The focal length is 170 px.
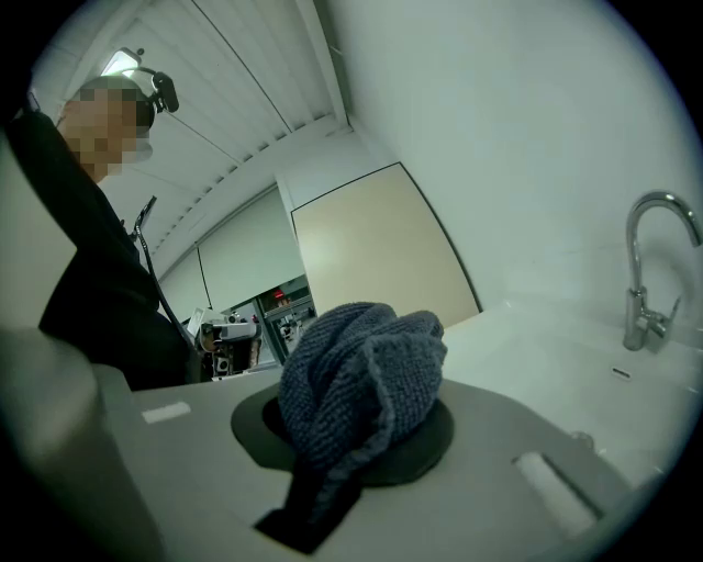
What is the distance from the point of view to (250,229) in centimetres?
196.8

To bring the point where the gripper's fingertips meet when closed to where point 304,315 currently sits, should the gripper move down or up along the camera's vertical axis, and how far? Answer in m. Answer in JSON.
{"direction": "down", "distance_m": 0.407}

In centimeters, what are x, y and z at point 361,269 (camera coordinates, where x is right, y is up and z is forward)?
(6.9, 5.2, 101.0)

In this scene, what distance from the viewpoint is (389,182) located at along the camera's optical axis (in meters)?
1.081

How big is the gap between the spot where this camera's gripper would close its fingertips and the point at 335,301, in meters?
0.917

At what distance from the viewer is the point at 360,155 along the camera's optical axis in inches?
60.59

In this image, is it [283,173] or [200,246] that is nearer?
[283,173]

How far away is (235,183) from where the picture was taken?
1759 millimetres

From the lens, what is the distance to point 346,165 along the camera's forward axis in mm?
1559

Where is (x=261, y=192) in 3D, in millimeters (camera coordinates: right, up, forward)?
(-1191, 1147, 1927)

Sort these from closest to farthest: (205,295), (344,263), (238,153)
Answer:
(344,263) → (238,153) → (205,295)

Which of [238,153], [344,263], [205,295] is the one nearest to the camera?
[344,263]

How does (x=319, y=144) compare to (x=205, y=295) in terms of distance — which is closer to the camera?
(x=319, y=144)

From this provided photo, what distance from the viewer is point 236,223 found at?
2.006 meters

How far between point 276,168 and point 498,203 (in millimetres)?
2186

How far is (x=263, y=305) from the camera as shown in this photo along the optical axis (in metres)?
2.023

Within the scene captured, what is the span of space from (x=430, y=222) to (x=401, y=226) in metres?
0.181

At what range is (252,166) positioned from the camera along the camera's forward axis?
1.706 meters

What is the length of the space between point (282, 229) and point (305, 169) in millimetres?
761

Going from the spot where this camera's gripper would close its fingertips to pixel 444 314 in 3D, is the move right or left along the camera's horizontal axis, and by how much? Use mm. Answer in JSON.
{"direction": "right", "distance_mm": 518}

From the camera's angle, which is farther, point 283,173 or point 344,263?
point 283,173

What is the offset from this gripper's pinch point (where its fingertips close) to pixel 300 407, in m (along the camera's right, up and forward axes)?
(-0.012, 0.003, -0.054)

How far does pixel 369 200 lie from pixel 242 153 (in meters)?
1.841

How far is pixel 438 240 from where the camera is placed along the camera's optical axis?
0.903m

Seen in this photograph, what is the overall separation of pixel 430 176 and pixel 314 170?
52.27 inches

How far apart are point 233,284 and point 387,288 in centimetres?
211.6

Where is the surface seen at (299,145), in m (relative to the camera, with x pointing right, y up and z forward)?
(-0.623, 1.614, 1.650)
